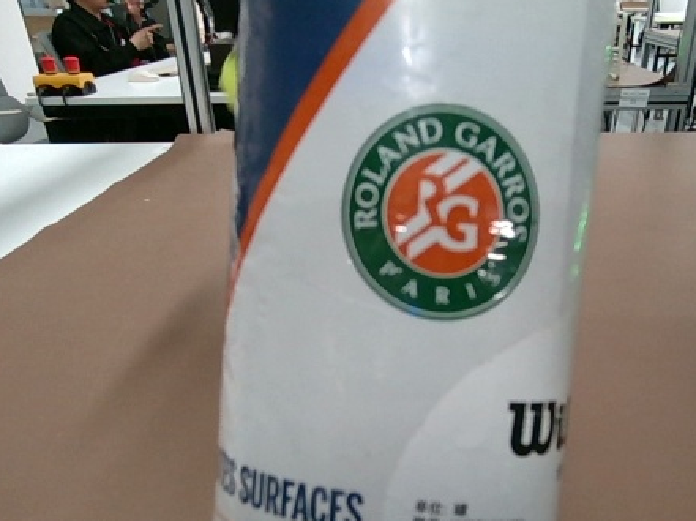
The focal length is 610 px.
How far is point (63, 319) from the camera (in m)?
0.553
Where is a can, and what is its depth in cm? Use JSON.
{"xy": [423, 73], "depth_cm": 8.0}
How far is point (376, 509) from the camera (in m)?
0.085
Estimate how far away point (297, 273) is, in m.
0.085
